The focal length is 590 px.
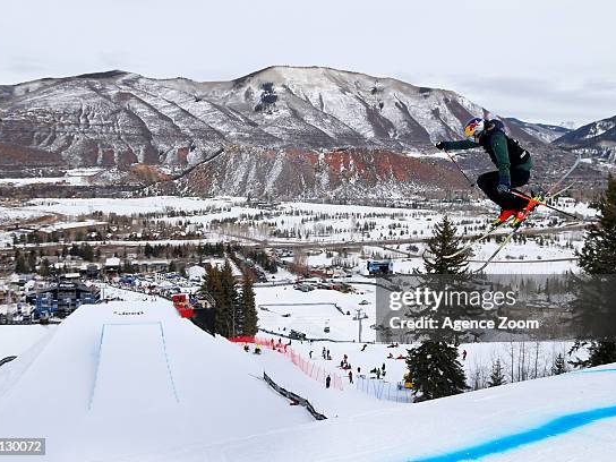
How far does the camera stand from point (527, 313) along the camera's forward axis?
40453 mm

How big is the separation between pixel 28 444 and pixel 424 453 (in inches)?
439

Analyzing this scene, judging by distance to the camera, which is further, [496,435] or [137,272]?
[137,272]

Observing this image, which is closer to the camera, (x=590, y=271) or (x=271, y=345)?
(x=590, y=271)

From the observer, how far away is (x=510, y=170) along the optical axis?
5.95 meters

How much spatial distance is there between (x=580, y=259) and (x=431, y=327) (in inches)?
220

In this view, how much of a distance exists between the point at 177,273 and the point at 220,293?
43.2m

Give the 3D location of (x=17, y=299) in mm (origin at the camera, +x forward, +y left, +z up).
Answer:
(59403, 28924, -6825)

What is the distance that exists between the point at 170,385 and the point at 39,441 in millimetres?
3710

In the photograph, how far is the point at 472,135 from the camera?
5.66 metres

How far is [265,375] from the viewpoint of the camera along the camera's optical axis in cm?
1878

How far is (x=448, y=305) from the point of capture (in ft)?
63.5

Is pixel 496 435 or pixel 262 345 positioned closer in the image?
pixel 496 435

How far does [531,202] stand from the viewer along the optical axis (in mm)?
6672

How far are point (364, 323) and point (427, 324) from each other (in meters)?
30.9

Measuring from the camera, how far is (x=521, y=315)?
40238 millimetres

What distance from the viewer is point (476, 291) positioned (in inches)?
781

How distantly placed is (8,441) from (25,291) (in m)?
55.2

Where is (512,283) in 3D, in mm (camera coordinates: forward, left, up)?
(58217, -20106, -5182)

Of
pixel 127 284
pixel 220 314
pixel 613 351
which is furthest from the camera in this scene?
pixel 127 284

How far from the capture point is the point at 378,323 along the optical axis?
4124 centimetres

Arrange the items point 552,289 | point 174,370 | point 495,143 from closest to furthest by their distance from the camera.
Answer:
1. point 495,143
2. point 174,370
3. point 552,289

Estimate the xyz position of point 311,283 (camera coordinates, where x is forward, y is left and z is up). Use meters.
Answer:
(71.75, -0.48, -6.37)
